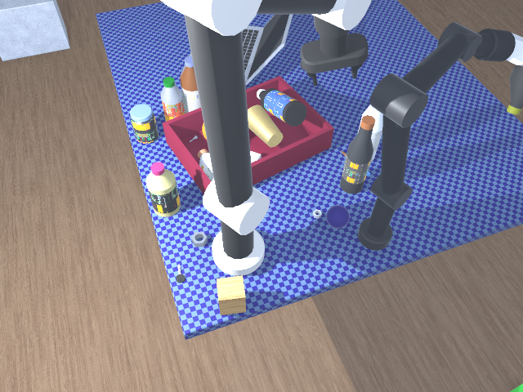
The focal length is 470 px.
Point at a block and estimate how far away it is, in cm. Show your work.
Location: (231, 295)
Edge pixels: (218, 297), (244, 293)
Size in the image = sqrt((244 - 218)^2 + (297 - 293)^2) = 26 px
Physical size ≈ 5.3 cm
Distance = focal length * physical size / size in the image = 470 * 5.3 / 26 = 95.8 cm
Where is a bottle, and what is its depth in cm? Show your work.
Location: (163, 190)
Edge pixels: (149, 192), (177, 185)
Size in the image = sqrt((177 - 149)^2 + (192 - 185)^2) = 29 px
Physical size ≈ 6.5 cm
Distance = focal length * physical size / size in the image = 470 * 6.5 / 29 = 105.3 cm
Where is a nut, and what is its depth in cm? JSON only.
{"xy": [199, 242], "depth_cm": 109.0}
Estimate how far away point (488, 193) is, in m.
1.215
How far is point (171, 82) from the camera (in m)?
1.238
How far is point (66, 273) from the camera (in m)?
1.837
